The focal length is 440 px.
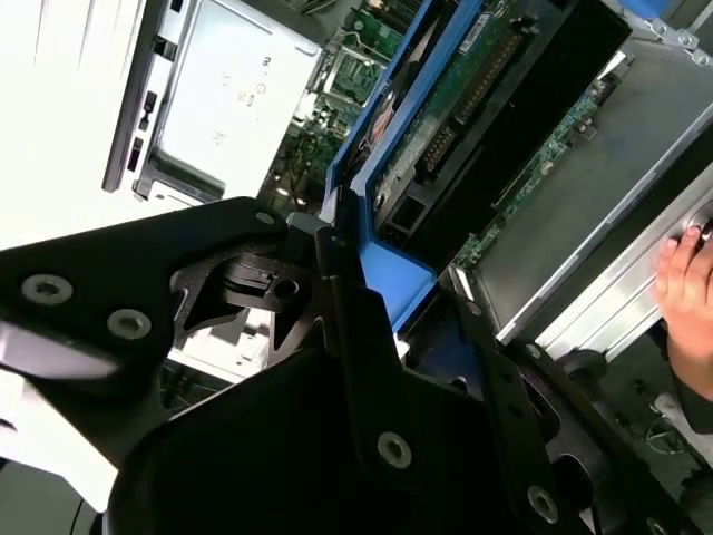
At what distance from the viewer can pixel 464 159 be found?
123mm

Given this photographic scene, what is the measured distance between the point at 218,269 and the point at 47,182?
1.710 ft

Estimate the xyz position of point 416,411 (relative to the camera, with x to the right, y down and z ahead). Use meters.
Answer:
(0.011, 0.027, 0.082)

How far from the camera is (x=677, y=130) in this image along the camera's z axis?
30.5 centimetres

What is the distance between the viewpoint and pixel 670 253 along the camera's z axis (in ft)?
1.667

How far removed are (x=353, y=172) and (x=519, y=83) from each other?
0.323 ft

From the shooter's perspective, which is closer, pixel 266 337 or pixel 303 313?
pixel 303 313

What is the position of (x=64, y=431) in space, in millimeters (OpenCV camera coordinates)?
(-43, 24, 64)

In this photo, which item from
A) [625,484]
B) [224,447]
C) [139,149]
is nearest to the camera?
[224,447]

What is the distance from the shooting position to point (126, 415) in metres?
0.066

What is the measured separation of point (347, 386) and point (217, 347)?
588mm

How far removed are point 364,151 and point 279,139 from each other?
0.410 ft

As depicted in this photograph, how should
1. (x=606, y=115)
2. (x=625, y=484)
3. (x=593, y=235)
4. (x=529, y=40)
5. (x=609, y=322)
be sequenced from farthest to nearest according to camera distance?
(x=609, y=322) > (x=606, y=115) > (x=593, y=235) > (x=529, y=40) > (x=625, y=484)

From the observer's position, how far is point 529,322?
0.366 m

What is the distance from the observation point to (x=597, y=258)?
33.1cm

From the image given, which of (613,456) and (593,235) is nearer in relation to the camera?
(613,456)

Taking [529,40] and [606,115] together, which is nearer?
[529,40]

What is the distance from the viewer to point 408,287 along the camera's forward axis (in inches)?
5.28

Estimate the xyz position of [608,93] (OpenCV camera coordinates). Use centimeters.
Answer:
(24.1, -16.4, 41.4)

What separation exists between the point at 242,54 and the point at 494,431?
0.273 metres

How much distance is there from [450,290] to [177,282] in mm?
80

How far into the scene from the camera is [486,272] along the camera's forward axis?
485 mm

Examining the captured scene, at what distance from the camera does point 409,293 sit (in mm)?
135
